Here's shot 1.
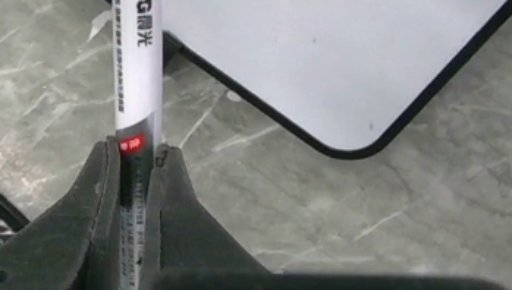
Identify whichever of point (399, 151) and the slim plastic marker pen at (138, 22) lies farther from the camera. point (399, 151)
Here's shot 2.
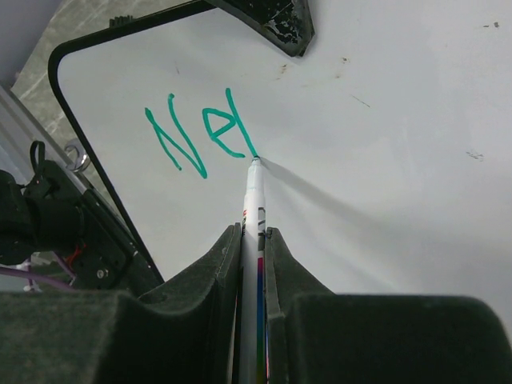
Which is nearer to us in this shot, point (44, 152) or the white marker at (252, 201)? the white marker at (252, 201)
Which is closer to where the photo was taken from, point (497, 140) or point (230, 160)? point (497, 140)
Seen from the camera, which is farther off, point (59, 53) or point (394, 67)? point (59, 53)
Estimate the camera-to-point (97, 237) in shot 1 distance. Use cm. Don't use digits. nine centimetres
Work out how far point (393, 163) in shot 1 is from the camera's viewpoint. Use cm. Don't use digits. thirty-eight centimetres
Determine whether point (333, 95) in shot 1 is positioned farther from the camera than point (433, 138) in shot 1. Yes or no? no
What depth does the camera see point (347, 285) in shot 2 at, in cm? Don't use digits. twenty-one centimetres
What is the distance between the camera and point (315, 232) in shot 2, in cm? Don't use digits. twenty centimetres
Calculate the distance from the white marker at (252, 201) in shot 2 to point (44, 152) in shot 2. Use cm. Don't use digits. forty-one centimetres
